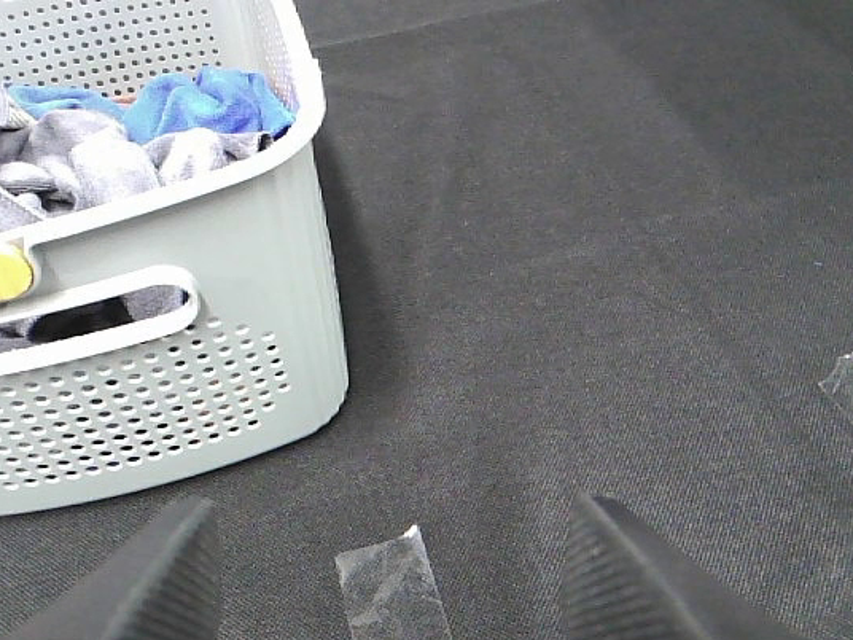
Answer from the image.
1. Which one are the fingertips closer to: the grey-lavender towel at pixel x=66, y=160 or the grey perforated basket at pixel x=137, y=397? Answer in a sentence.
The grey perforated basket — that one's closer.
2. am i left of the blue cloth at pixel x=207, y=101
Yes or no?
no
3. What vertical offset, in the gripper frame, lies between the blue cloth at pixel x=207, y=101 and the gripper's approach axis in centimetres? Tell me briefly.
Roughly 4.1 centimeters up.
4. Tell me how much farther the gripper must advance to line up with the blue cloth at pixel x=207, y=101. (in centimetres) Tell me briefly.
Looks like 42.3 centimeters.
